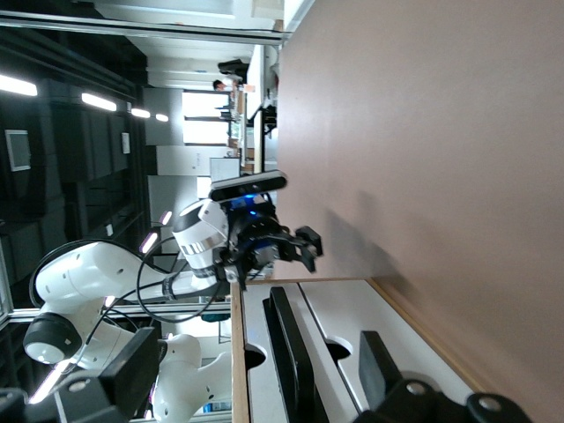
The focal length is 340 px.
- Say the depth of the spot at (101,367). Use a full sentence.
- Relative to the camera, the spot at (101,367) sits at a depth of 802 mm.
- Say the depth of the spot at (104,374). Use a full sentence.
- Relative to the camera, the spot at (104,374) sits at a depth of 114 mm.
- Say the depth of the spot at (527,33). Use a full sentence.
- Relative to the camera, the spot at (527,33) sits at a depth of 234 mm.
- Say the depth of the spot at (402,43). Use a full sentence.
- Relative to the camera, the spot at (402,43) sits at a depth of 409 mm.
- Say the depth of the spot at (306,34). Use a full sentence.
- Relative to the camera, the spot at (306,34) sits at a depth of 932 mm.
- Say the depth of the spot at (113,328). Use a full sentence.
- Relative to the camera, the spot at (113,328) sits at a depth of 836 mm.
